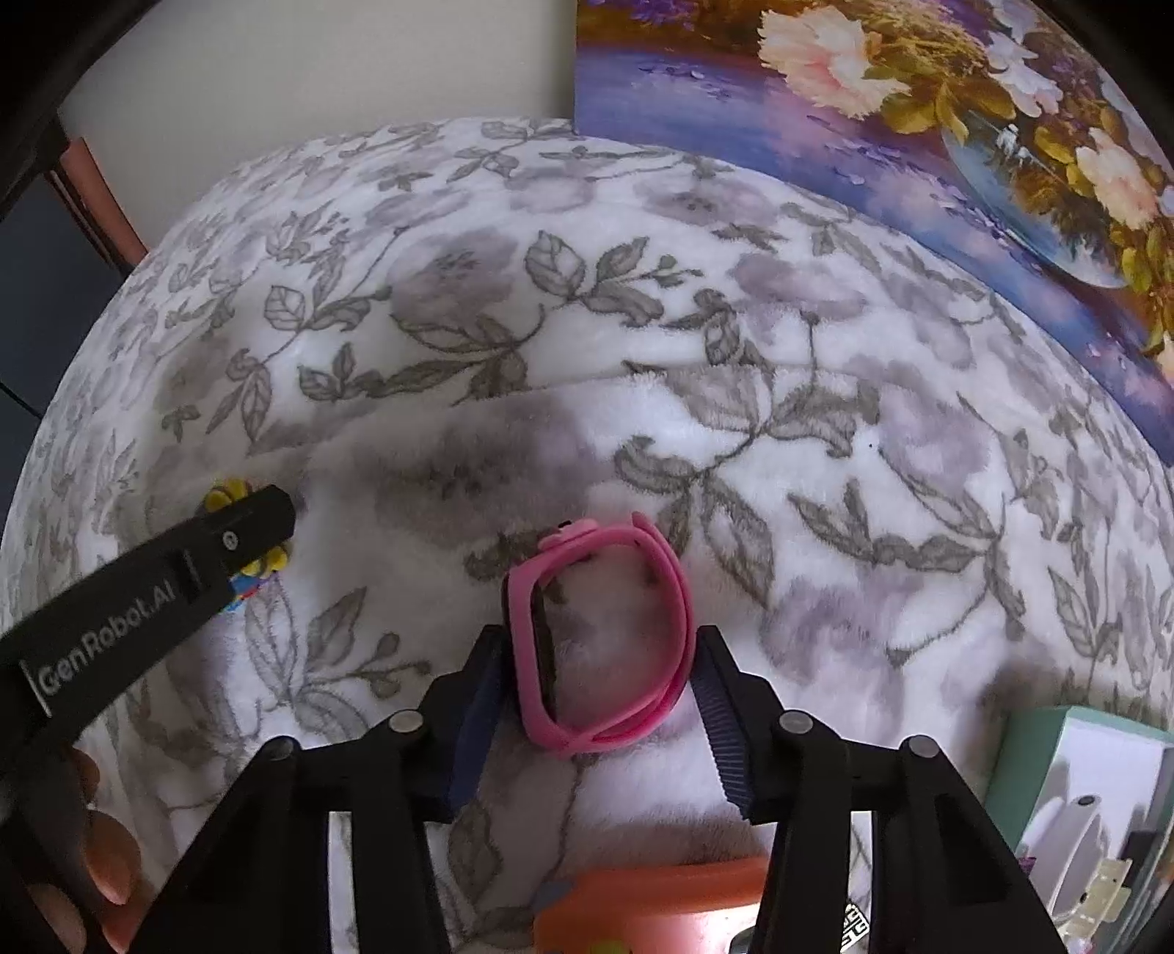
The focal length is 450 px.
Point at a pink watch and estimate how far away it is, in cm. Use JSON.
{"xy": [580, 538], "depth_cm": 12.1}
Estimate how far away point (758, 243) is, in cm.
18.0
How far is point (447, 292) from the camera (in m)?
0.173
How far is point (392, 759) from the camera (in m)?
0.064
